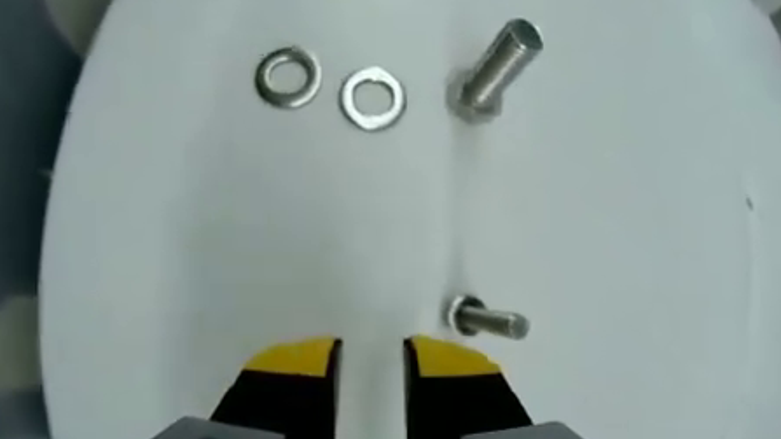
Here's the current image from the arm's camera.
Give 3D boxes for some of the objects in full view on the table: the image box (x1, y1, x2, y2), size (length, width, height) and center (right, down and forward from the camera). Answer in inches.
- silver metal bolt: [444, 296, 529, 339], [0.7, 0.5, 2.4], [1.6, 1.6, 5.9] in
- silver metal bolt: [449, 19, 543, 122], [1.1, 0.8, 2.6], [1.9, -2.7, 6.5] in

